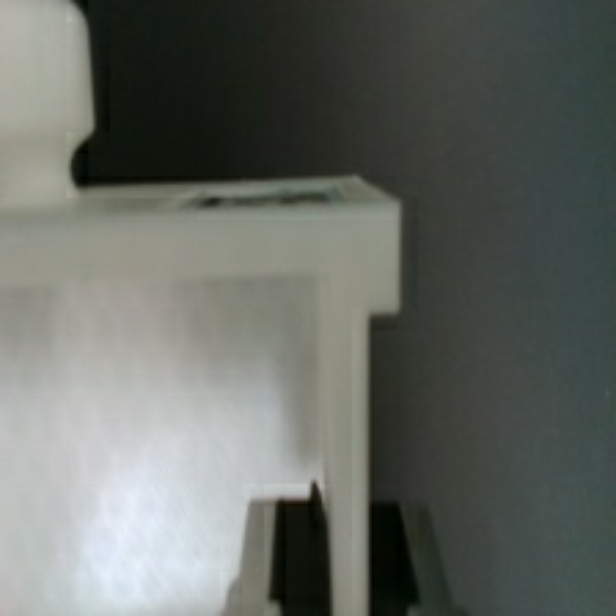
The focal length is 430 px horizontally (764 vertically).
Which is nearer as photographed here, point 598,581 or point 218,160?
point 218,160

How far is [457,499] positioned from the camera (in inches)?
5.68

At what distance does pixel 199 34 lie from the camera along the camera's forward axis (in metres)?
0.12

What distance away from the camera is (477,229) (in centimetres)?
13.3

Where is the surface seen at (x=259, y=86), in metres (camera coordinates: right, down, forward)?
(-0.014, -0.033, 0.119)

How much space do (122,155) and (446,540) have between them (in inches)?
4.74

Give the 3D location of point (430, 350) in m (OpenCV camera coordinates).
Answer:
(0.037, 0.008, 0.136)

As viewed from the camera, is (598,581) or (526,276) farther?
(598,581)

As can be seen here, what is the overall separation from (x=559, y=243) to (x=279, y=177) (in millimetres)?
89

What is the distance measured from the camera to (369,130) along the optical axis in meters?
0.12

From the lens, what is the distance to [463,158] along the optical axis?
0.13 meters

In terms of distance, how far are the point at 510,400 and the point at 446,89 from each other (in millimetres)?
61

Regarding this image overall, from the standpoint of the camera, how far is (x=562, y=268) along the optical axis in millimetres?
139

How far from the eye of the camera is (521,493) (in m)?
0.15

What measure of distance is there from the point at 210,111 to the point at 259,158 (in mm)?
15

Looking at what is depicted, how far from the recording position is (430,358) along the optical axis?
0.448 ft

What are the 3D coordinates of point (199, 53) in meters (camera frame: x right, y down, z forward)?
(-0.030, -0.037, 0.116)

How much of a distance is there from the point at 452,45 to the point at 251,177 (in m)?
0.06

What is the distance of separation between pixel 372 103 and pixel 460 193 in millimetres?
31

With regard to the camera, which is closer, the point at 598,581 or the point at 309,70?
the point at 309,70

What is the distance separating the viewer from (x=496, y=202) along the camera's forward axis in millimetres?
133
